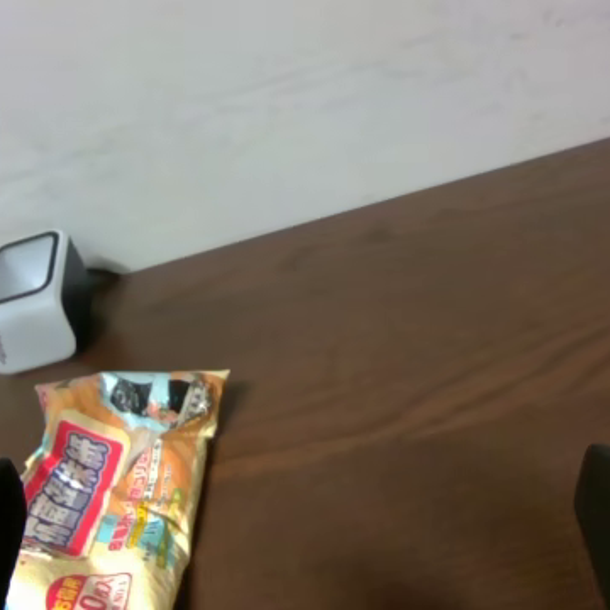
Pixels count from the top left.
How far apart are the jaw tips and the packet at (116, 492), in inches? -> ~9.1 in
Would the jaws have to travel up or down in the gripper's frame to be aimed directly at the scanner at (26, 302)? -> Down
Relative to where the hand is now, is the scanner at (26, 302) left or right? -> Left
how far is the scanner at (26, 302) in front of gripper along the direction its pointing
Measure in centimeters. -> ~35.4 cm
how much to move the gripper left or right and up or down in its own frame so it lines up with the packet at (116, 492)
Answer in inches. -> Left 3.7 in, then down 5.7 in
